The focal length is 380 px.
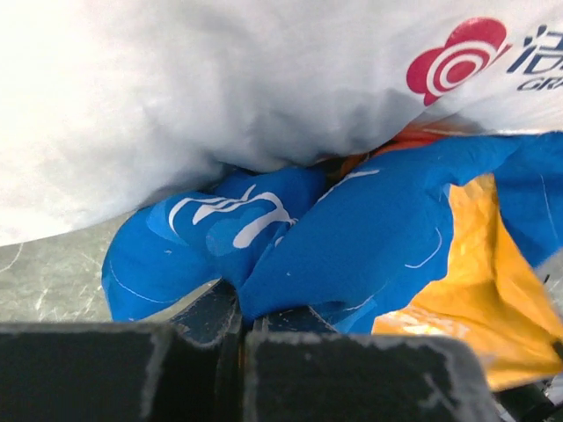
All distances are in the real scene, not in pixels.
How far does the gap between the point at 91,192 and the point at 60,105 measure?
41 mm

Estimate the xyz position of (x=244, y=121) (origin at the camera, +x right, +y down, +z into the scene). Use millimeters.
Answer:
(-15, -36, 152)

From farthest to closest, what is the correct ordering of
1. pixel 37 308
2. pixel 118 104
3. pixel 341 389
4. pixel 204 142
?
pixel 37 308, pixel 204 142, pixel 118 104, pixel 341 389

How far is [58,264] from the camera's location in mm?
356

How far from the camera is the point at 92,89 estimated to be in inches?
4.22

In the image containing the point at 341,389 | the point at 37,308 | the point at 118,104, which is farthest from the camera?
the point at 37,308

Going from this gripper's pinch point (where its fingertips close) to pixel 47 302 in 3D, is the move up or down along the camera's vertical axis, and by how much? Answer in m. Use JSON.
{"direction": "down", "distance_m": 0.073}

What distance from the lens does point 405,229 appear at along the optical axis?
128 mm

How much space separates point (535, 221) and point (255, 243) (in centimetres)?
25.4

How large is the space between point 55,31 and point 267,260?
79 millimetres

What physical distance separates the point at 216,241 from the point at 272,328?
0.161 feet

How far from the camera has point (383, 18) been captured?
0.131 m

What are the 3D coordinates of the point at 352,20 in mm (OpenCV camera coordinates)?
(24, -64, 128)

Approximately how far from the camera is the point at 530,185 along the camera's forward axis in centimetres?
27.9

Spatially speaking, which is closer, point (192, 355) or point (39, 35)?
point (192, 355)

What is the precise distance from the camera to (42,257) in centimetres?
34.9

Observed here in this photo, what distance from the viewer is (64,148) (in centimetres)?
11.9

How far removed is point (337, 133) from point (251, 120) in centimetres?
4.8

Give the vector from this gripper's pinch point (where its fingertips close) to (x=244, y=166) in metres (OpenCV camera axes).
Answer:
(-0.010, -0.040, 0.037)

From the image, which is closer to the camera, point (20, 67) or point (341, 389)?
point (341, 389)

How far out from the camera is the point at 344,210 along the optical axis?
0.402 feet

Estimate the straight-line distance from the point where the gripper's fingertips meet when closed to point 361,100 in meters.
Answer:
0.080

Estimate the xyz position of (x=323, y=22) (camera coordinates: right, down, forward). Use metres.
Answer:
(0.014, -0.062, 0.124)

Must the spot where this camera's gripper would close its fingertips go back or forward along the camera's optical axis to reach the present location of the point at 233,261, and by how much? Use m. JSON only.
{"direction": "back", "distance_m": 0.038}

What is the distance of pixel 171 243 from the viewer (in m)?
0.142

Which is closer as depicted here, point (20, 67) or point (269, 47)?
point (20, 67)

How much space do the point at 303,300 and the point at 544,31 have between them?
15.1 cm
